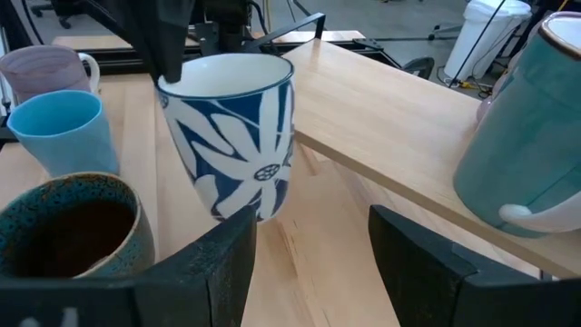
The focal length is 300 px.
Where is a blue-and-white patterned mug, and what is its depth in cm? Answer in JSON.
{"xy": [229, 104], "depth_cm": 15.5}
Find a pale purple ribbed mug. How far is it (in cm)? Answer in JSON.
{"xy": [41, 68], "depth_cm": 39.2}
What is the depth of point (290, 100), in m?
0.184
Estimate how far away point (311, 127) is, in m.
0.273
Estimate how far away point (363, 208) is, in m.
0.400
